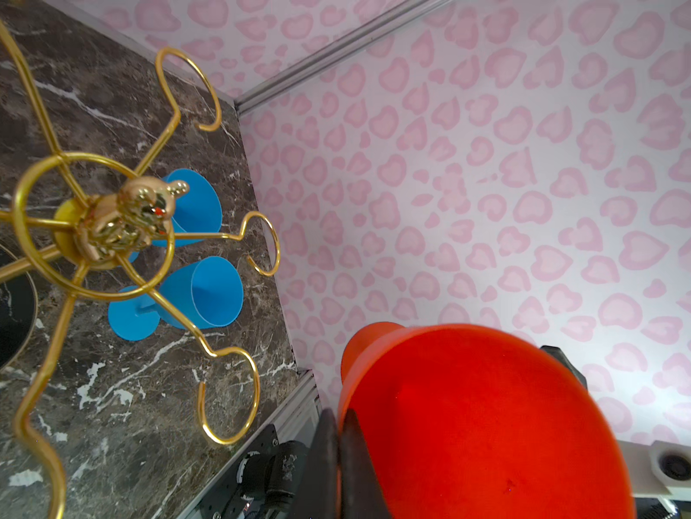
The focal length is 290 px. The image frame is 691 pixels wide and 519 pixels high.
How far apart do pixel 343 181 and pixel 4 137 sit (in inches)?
23.12

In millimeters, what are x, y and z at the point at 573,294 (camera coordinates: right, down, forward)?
(481, 69, 627)

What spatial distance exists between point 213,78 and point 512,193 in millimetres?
736

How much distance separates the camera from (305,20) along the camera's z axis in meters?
0.607

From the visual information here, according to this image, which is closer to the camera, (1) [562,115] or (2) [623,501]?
(2) [623,501]

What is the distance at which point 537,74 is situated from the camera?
0.602 meters

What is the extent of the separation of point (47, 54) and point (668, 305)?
110.2cm

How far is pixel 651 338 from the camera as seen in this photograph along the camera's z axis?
1.949 feet

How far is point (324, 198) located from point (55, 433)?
2.085 ft

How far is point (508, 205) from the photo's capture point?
2.127 feet

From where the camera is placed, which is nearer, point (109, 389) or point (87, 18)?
point (109, 389)

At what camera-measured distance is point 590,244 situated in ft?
1.997

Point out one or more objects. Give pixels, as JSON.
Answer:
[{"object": "gold wire wine glass rack", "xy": [103, 225]}, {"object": "bowl", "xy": [470, 405]}]

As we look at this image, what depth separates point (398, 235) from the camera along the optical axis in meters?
0.733

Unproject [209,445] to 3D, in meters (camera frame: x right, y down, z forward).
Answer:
(-0.231, 0.295, 0.486)

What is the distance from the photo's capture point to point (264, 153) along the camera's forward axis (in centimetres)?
82.2

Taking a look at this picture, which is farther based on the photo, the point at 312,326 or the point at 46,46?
the point at 312,326

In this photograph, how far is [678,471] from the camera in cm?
25.1
